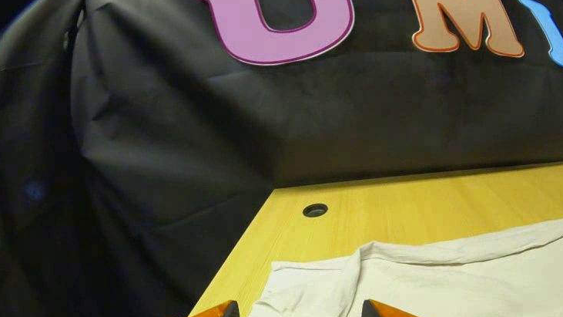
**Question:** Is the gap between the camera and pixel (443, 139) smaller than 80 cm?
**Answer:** yes

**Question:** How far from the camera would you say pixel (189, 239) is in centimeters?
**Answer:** 69.2 cm

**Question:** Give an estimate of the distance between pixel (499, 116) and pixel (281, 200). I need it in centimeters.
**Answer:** 58.2 cm

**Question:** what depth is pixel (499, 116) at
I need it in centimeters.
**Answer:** 38.8 cm

